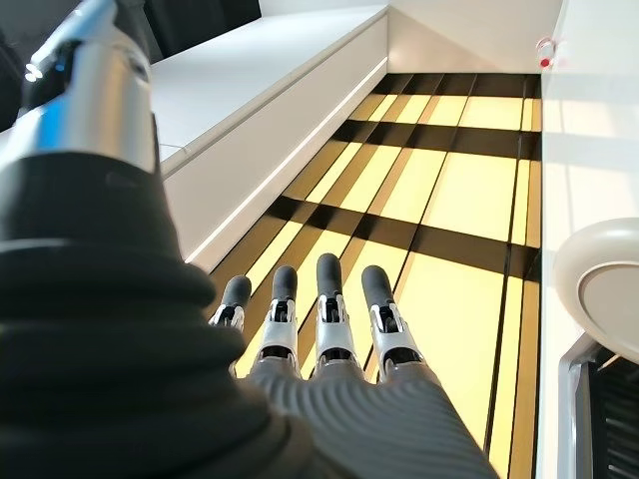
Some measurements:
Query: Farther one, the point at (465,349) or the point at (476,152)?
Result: My answer is the point at (476,152).
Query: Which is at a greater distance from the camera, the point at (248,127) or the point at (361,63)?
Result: The more distant is the point at (361,63).
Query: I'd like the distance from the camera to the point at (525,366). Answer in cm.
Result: 61.2 cm from the camera.
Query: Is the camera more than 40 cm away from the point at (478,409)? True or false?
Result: True
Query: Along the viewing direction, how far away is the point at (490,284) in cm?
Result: Roughly 76.7 cm.
